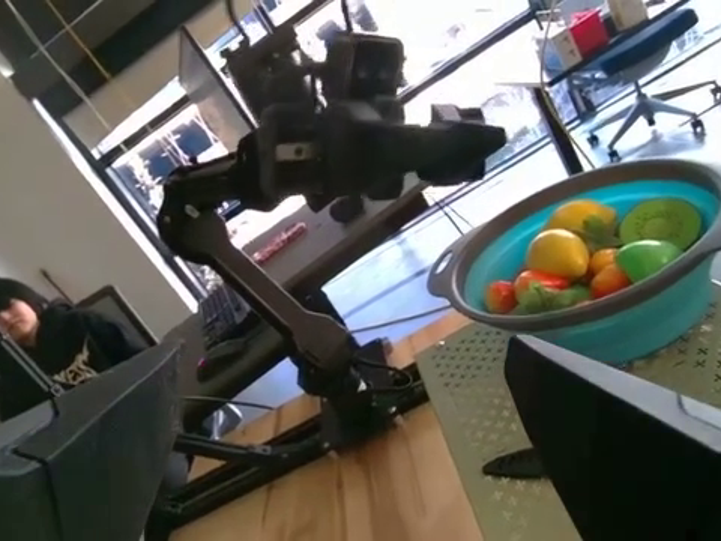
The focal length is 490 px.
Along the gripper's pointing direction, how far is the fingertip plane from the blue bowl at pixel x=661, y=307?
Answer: 0.175 m
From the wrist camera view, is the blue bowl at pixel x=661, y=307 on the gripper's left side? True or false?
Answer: false
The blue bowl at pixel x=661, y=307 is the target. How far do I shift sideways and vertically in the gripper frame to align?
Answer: right by 0.206 m and down by 0.071 m
